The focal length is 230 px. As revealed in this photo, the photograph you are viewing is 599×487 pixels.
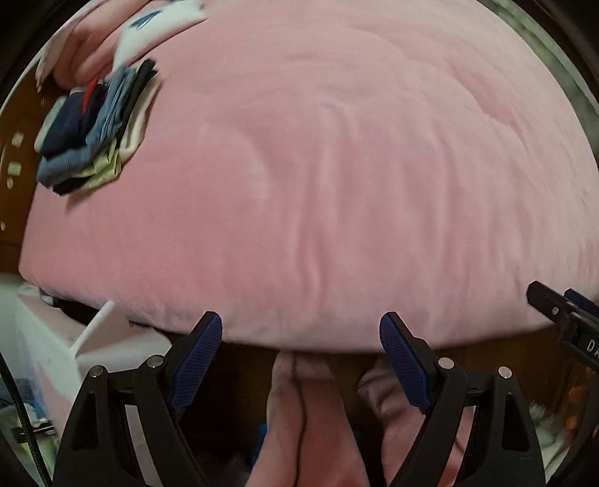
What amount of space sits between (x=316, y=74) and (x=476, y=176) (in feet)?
0.868

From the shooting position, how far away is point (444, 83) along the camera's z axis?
0.227 m

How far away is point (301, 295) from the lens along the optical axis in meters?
0.241

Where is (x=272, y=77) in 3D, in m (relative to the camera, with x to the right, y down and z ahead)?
(-0.040, -0.276, 0.285)

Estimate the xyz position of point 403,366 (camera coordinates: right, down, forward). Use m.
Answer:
(0.047, 0.051, 0.086)

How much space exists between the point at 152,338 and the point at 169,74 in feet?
1.898

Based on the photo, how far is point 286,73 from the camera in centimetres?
28.1

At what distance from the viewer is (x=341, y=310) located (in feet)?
0.775

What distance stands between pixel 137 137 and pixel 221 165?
0.818 feet

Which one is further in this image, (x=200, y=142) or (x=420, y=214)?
(x=200, y=142)

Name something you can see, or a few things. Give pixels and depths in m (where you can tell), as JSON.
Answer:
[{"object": "rolled pink quilt", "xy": [78, 56]}, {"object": "pink bedspread", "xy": [356, 168], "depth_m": 0.237}]

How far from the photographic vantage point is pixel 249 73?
0.298m

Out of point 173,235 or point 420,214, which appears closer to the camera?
point 420,214

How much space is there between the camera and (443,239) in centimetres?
20.8

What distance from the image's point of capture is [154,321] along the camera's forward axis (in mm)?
302

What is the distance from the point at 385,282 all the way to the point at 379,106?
8.73 inches

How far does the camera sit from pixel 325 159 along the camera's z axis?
0.810ft
